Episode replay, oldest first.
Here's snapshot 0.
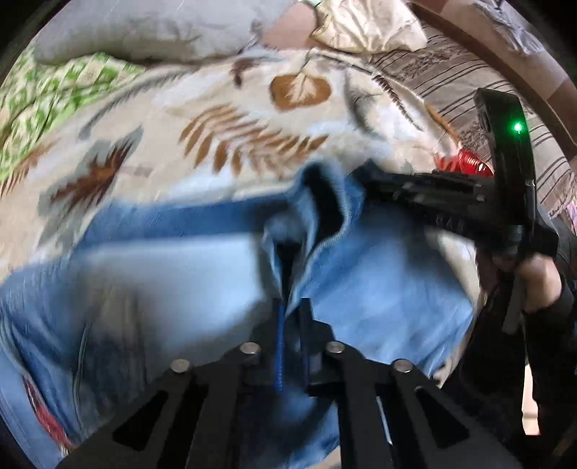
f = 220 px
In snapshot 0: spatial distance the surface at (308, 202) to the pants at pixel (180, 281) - 9.0 cm.
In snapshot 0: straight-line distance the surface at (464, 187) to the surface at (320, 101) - 24.9 cm.
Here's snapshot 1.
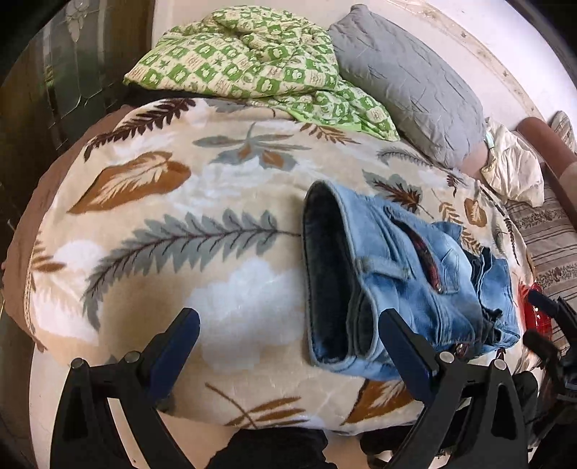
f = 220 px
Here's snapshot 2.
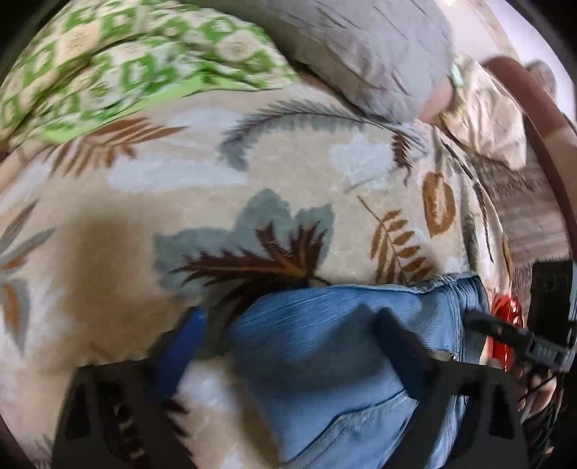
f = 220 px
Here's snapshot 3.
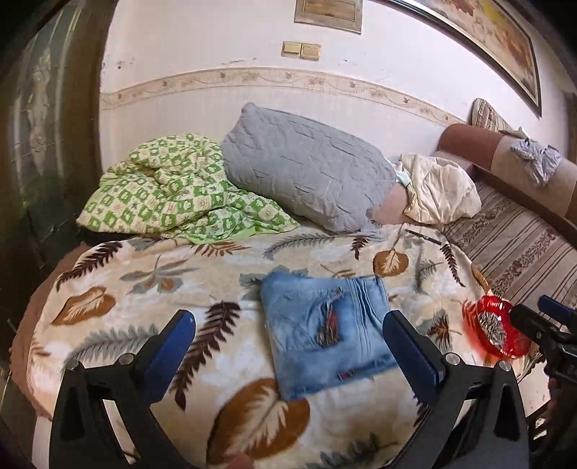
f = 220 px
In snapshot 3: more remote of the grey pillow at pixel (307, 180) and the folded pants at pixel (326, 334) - The grey pillow.
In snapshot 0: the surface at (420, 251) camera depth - 16.3 cm.
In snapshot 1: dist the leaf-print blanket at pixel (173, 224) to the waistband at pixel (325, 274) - 16.1 cm.
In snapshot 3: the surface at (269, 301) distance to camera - 35.3 cm.
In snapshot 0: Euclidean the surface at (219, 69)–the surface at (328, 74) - 22.2 cm.
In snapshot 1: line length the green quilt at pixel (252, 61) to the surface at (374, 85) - 31.4 cm.
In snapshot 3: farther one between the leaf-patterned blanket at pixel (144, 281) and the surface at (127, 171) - The surface at (127, 171).
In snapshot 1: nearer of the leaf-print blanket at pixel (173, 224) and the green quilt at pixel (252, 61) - The leaf-print blanket.
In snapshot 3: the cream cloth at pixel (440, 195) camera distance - 73.4 cm.
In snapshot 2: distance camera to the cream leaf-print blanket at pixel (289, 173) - 19.8 cm.
